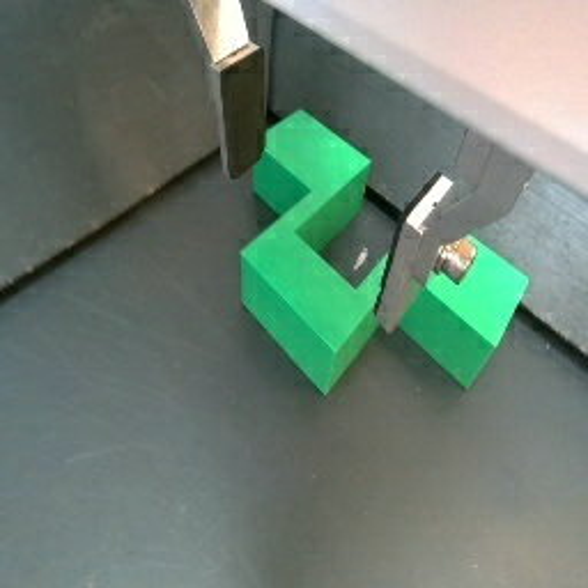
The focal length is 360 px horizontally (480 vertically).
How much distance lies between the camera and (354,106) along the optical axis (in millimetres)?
253

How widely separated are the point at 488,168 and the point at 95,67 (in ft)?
0.700

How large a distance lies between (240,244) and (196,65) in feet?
0.337

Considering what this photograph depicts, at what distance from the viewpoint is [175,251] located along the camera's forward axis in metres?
0.216

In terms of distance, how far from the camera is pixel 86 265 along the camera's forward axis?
8.09 inches

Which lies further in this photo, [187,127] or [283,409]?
[187,127]

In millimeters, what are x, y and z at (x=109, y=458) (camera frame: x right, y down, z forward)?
(-77, 53, 155)

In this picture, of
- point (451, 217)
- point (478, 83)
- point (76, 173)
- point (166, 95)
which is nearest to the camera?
point (478, 83)

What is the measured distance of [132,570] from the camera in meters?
0.135

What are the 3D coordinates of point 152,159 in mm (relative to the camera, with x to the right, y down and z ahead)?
(-86, -66, 230)

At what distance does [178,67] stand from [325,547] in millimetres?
229

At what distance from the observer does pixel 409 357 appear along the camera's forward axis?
0.628ft

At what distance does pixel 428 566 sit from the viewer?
0.144 meters

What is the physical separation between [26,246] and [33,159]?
0.035 metres

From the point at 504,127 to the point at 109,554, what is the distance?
162 mm

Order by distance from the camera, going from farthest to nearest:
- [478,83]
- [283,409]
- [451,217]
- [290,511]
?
[283,409], [290,511], [451,217], [478,83]

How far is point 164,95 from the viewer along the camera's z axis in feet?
0.761

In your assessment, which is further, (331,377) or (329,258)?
(329,258)

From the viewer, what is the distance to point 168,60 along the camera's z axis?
233mm

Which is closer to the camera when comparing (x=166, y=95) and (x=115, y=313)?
(x=115, y=313)

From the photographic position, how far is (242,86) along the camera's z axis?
5.76 inches

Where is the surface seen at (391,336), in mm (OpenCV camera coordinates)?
(57, 16, 197)

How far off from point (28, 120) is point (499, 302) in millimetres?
252
